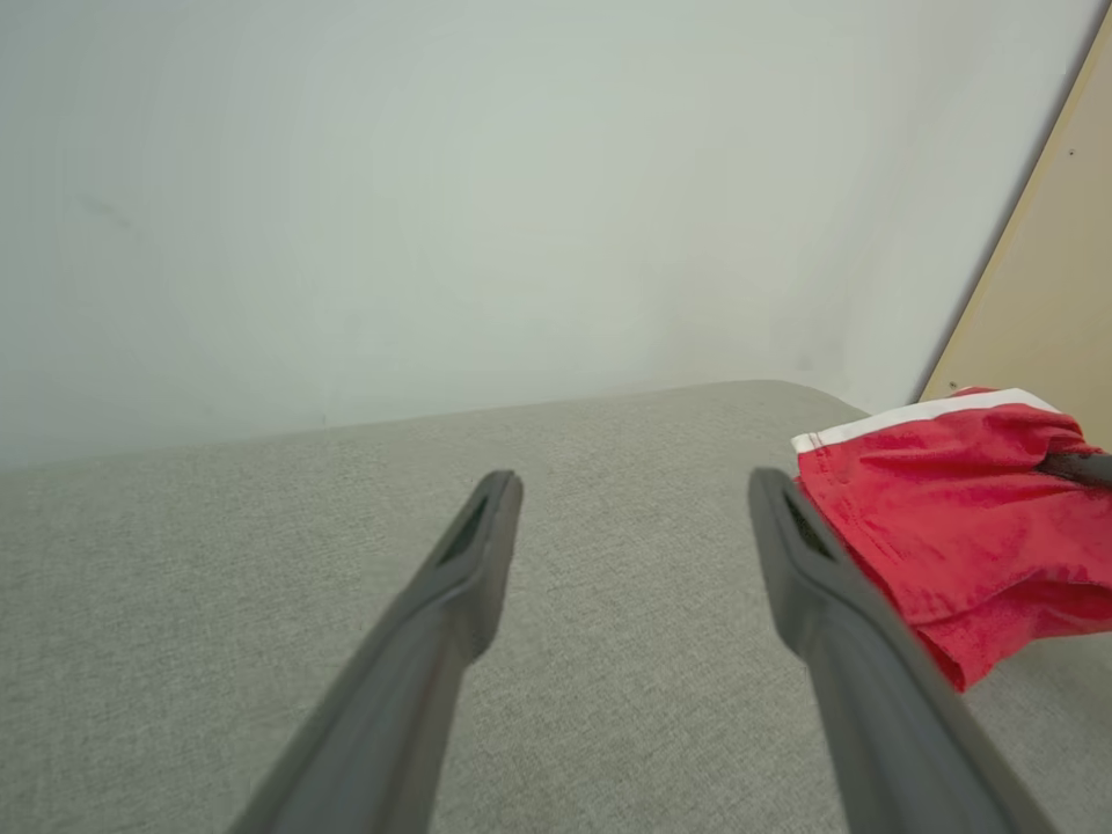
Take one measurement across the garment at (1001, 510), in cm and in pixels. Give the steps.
True size ≈ 12.5 cm
Endpoints: (960, 395), (1047, 636)
Size in the image = √((1047 − 960)² + (636 − 395)²) = 256 px
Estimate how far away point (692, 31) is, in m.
0.568
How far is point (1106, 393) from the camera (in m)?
1.036
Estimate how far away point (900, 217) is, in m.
0.929
